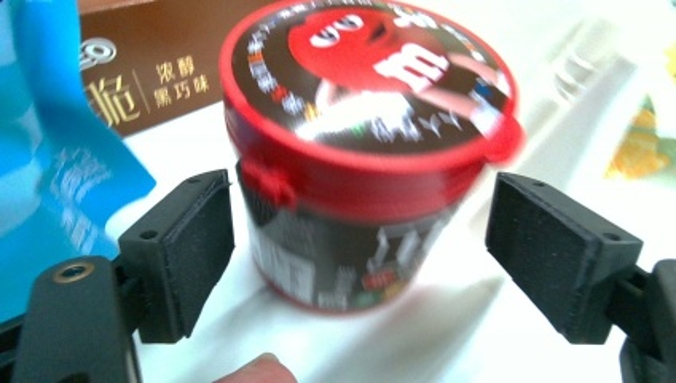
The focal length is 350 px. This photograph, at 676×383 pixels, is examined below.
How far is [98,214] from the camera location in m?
0.117

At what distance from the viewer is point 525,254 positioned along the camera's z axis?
8.3 cm

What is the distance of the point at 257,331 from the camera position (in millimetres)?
109

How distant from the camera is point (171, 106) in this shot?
156mm

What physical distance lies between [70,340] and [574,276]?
0.087m

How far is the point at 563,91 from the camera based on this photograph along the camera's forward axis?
0.334 feet

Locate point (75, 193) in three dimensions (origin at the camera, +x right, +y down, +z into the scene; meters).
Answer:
(-0.082, 0.001, 0.107)

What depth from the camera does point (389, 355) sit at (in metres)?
0.108

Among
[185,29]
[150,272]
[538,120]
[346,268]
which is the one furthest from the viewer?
[185,29]

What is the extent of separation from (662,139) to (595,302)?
13.8 centimetres

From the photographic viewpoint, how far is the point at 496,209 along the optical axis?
3.60 inches

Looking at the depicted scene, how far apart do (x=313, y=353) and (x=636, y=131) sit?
169 millimetres

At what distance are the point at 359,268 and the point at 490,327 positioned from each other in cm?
5.9

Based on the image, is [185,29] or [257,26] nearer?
[257,26]

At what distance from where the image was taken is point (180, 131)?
0.157 metres

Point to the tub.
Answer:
(359, 120)

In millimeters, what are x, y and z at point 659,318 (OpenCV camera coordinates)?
(52, 20, 56)

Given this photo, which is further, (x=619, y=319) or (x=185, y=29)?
(x=185, y=29)
